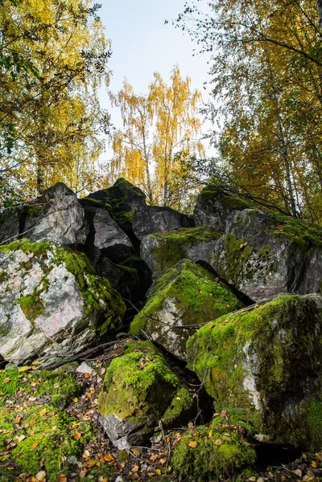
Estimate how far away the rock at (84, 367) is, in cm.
459.4
